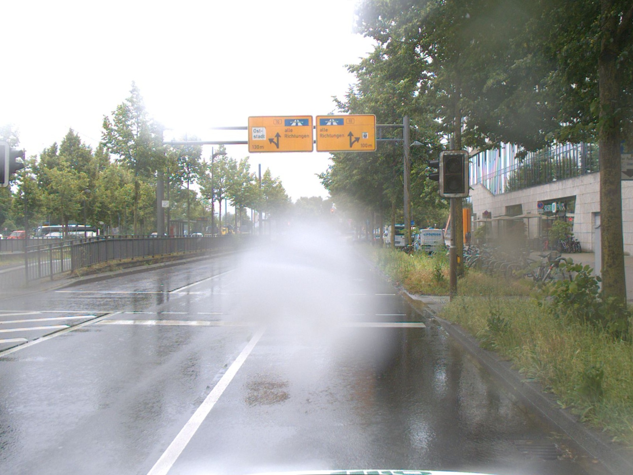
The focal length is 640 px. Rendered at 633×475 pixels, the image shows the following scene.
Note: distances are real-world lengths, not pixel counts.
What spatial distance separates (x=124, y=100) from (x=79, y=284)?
37.5 feet

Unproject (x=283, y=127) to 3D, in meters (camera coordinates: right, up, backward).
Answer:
(-1.64, 5.21, -31.89)

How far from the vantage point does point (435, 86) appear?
18.8 m

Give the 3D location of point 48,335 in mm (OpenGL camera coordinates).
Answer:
(-3921, -1371, -9559)

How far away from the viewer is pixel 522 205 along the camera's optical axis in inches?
2155

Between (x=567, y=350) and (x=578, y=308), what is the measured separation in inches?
45.4

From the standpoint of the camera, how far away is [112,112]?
27.1m

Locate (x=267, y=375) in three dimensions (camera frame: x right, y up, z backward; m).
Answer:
(-2.45, -6.55, -32.02)

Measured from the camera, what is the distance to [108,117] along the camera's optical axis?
27.3m

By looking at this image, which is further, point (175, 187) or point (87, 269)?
point (175, 187)

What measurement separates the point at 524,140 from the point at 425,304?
5039 mm

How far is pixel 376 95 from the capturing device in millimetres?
37914

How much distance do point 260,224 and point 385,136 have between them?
121 feet

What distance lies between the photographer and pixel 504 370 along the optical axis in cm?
701

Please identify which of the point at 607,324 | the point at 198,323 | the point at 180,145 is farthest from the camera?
the point at 180,145

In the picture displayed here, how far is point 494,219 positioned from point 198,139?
37606 mm

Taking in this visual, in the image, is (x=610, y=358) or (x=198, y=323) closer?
(x=610, y=358)

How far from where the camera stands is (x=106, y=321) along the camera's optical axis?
36.1 ft

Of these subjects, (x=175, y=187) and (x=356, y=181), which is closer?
(x=175, y=187)

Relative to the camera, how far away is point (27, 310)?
12.2m

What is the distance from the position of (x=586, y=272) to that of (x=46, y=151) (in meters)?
79.9

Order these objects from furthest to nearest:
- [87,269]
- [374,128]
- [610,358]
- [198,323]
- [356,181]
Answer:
[356,181] → [374,128] → [87,269] → [198,323] → [610,358]

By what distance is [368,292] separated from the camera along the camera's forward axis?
6235cm
